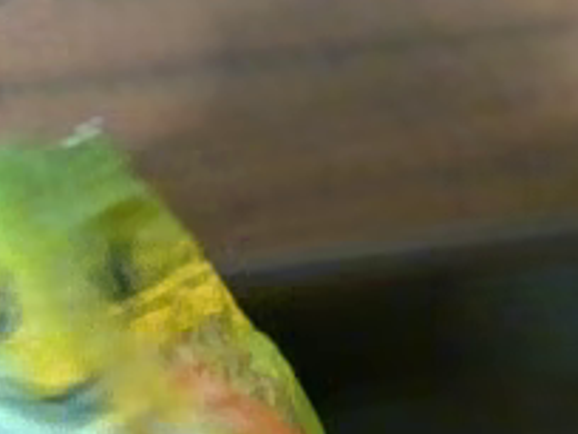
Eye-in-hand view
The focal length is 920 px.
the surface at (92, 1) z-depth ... 12 centimeters
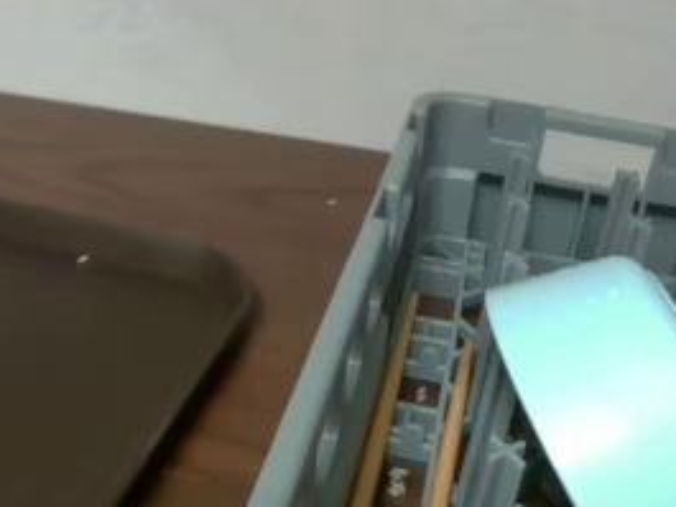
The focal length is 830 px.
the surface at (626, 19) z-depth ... 55 centimeters
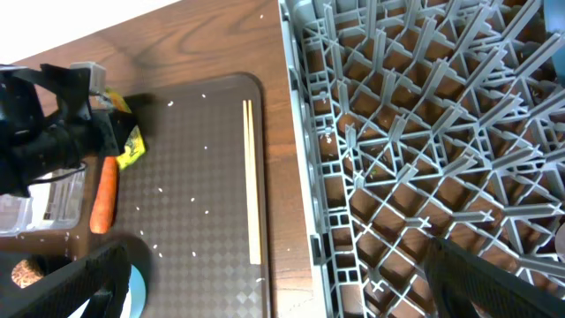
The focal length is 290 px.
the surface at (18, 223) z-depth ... 39 centimeters
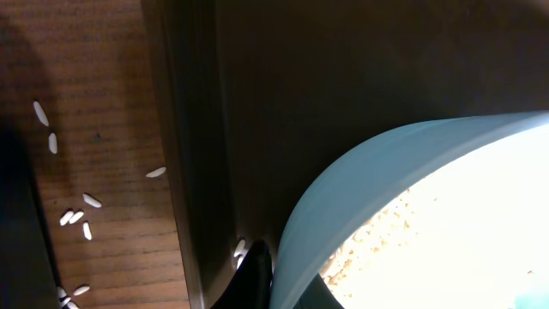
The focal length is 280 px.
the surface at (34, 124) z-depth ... 8 centimeters
